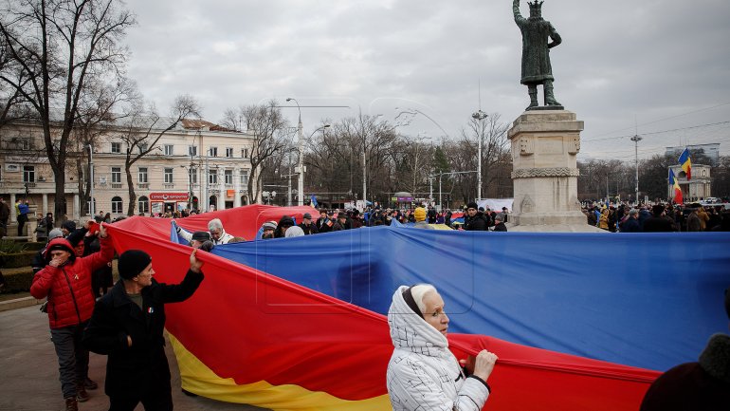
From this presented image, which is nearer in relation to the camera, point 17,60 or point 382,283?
point 382,283

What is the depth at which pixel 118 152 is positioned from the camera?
57594 millimetres

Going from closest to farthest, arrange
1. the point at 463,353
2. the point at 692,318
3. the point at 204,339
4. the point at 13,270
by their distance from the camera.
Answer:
the point at 463,353
the point at 692,318
the point at 204,339
the point at 13,270

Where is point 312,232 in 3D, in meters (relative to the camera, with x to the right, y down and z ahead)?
(-1.15, 0.58, 10.47)

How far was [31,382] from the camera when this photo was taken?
6.25 m

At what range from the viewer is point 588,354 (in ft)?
13.6

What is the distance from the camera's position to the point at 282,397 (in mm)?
4637

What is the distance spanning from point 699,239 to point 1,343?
10.2 m

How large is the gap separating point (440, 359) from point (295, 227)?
6.10 metres

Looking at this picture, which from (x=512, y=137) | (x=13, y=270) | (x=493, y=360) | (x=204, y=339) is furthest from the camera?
(x=13, y=270)

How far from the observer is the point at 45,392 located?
5871mm

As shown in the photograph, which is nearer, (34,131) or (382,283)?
(382,283)

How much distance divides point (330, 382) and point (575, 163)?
25.9ft

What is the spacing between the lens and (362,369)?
13.6ft

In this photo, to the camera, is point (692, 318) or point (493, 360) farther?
point (692, 318)

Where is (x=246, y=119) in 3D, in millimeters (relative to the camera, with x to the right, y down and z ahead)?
(-2741, -2003, 11094)

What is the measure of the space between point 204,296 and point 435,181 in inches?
1384

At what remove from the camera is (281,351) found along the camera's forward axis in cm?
470

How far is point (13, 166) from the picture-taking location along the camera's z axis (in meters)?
55.3

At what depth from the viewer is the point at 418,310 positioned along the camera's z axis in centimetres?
232

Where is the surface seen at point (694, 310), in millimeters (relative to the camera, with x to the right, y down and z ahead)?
(2739, 875, 3973)

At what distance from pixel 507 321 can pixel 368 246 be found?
1704 millimetres

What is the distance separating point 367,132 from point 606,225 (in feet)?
43.9
